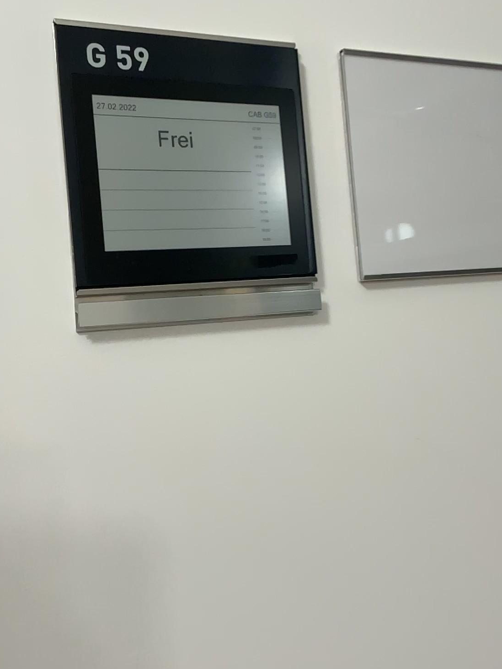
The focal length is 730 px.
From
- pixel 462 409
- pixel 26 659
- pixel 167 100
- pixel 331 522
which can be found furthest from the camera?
pixel 462 409

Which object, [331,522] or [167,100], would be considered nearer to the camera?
[167,100]

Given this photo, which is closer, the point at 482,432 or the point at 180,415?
the point at 180,415

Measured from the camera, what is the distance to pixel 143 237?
57cm

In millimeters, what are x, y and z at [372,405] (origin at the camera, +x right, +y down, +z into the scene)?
(111, 64, 671)

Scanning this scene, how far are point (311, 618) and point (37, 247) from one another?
382 mm

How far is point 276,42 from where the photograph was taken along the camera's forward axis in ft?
2.09

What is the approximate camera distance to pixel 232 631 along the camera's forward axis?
0.61m

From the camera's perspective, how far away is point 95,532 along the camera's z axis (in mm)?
555

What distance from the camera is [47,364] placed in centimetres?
55

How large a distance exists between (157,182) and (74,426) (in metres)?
0.20

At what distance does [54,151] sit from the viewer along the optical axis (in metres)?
0.55

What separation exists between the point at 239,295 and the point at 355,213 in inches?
5.8

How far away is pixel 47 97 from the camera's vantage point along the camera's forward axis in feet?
1.80

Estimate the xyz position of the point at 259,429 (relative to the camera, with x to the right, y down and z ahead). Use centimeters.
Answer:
(1, 8, 62)

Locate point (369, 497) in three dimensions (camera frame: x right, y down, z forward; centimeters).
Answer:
(11, 15, 66)

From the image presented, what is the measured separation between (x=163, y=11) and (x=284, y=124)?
0.14 m

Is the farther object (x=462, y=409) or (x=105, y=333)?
(x=462, y=409)

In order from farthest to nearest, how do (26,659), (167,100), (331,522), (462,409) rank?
(462,409) → (331,522) → (167,100) → (26,659)

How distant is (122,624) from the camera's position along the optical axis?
56 centimetres

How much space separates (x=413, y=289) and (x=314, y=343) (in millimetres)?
121

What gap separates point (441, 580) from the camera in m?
0.70

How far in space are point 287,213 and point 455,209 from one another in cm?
19
